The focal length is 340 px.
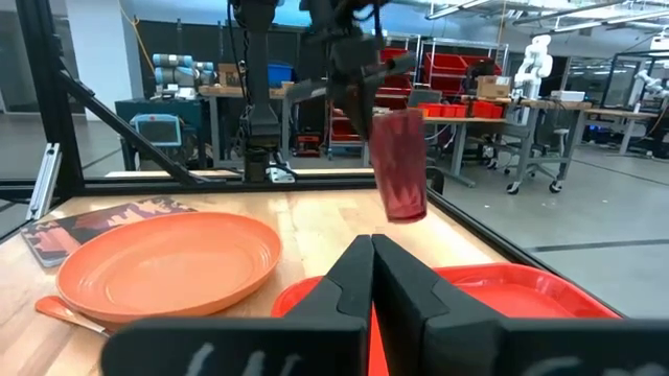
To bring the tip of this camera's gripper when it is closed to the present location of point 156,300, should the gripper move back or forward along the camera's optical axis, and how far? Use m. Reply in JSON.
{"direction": "forward", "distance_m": 0.263}

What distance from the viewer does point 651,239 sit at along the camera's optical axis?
260.4cm

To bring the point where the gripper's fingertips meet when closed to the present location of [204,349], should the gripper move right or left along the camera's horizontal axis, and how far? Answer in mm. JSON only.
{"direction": "left", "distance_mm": 24}

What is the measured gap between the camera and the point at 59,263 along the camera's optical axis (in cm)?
42.7

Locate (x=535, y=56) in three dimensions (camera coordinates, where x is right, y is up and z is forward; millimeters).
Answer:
(1877, 1245, 3138)

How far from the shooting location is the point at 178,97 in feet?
8.84

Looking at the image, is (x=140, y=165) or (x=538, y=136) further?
(x=538, y=136)

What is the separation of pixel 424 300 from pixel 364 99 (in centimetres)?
41.4

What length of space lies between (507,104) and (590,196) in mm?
1306

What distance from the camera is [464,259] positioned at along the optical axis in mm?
502

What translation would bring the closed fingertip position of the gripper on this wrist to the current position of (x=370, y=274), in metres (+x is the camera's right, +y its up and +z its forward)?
(-0.003, 0.000, -0.034)

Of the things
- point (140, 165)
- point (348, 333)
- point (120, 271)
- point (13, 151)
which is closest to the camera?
point (348, 333)

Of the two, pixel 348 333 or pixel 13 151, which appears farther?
pixel 13 151

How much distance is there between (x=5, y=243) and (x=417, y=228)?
62.7 cm

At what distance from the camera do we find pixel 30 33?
56.2 cm

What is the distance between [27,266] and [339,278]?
20.85 inches

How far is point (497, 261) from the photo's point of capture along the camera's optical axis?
1.639 ft

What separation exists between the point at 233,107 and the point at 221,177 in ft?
7.40

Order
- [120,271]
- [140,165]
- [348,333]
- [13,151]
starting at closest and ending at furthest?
[348,333] → [120,271] → [140,165] → [13,151]

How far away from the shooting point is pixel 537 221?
2817mm

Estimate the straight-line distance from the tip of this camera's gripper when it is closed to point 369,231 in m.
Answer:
0.47

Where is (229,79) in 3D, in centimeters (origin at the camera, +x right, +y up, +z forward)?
(-88.1, 90.7, 278.2)

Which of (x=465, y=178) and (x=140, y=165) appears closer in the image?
(x=140, y=165)

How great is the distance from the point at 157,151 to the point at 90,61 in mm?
5063

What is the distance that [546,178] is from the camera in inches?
163.52

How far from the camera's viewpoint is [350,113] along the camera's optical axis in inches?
18.26

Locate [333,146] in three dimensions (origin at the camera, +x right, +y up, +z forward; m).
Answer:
(-0.026, 0.576, 4.569)
